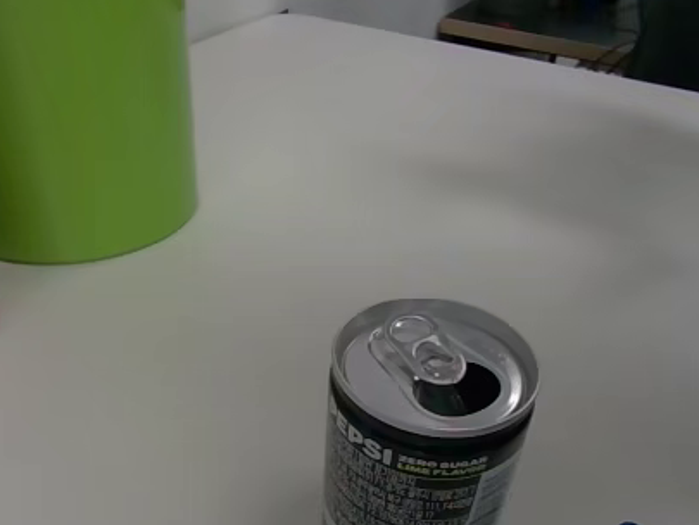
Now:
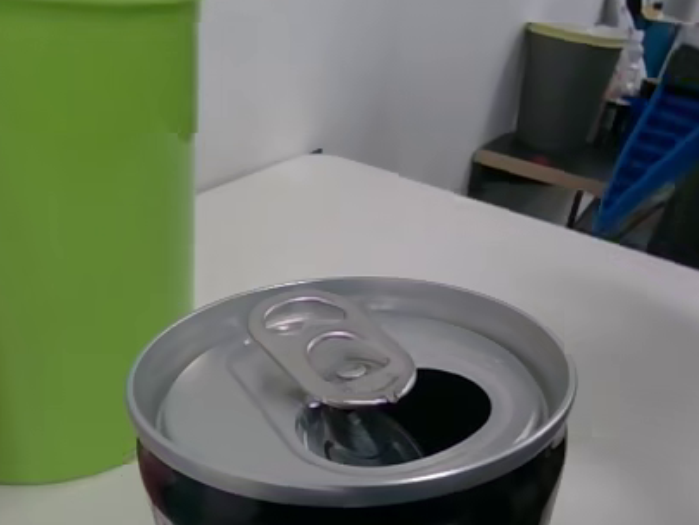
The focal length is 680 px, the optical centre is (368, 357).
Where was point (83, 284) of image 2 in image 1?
[98, 56]
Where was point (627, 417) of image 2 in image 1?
[596, 195]
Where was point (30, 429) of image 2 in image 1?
[63, 207]
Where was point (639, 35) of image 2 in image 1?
out of view
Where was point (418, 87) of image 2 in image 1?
out of view
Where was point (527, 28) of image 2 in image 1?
out of view
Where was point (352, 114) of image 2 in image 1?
out of view
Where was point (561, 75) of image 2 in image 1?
out of view
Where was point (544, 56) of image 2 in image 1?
out of view
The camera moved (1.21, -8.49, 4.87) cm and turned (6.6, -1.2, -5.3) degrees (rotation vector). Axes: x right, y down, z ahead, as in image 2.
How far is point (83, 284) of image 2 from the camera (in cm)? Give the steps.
Same point in image 1: (98, 56)
Lens distortion: small
With the camera's turn undone = (98, 56) rotated by (-6.6, 1.2, 5.3) degrees = (150, 126)
Shift in y = 126 - 284 = -158 px
Pixels from centre = 126 - 357 = -231 px
Depth = (focal length * move down - pixels from centre * move ahead) / shift = (680 * (-8.49) - (-231) * 4.87) / (-158) = (-5773.2 - (-1124.97)) / (-158) = -4648.23 / (-158) = 29.4 cm
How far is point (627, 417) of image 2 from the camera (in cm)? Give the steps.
Same point in image 1: (596, 195)
Lens distortion: small
With the camera's turn undone = (596, 195) rotated by (-6.6, 1.2, 5.3) degrees = (618, 297)
Shift in y = 297 - 417 = -120 px
Pixels from centre = 297 - 357 = -60 px
Depth = (focal length * move down - pixels from centre * move ahead) / shift = (680 * (-8.49) - (-60) * 4.87) / (-120) = (-5773.2 - (-292.2)) / (-120) = -5481 / (-120) = 45.7 cm
